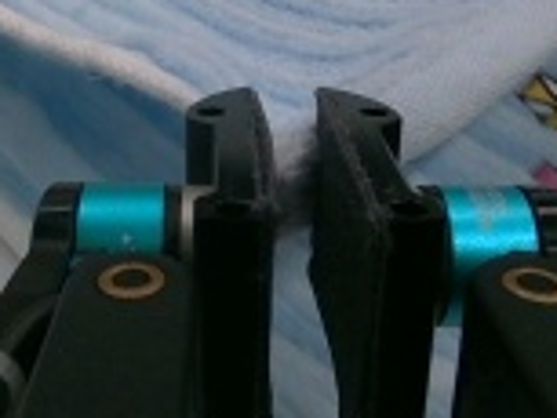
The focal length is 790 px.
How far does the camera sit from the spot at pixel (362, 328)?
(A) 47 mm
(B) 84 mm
B
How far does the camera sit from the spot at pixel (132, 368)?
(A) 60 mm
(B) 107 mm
A
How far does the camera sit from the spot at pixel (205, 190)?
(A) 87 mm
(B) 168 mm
A
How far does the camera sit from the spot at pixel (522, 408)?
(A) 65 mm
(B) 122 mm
A
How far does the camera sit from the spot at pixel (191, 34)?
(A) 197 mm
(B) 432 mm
A
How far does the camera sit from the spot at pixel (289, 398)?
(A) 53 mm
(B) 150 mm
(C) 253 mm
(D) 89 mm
B
